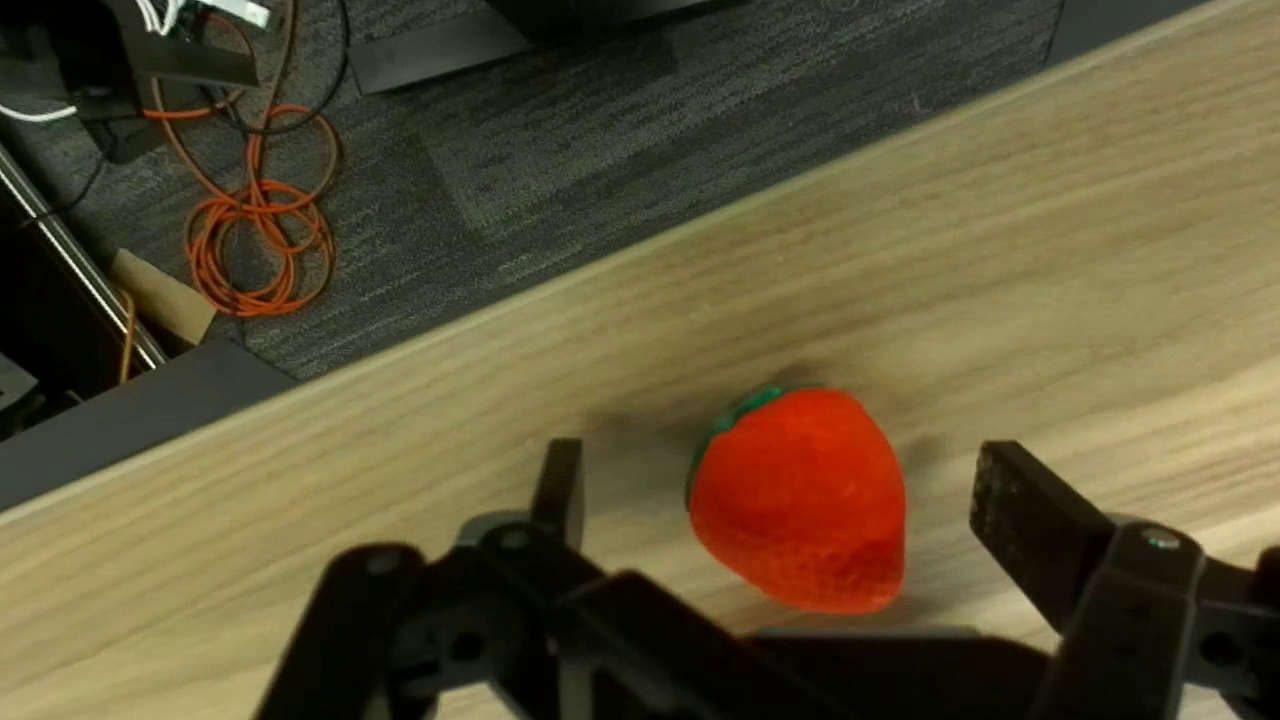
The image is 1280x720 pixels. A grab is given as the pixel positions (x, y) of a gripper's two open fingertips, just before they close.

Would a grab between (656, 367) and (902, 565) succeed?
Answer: Yes

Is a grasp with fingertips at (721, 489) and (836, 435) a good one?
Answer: No

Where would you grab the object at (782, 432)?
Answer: [[644, 523], [923, 409]]

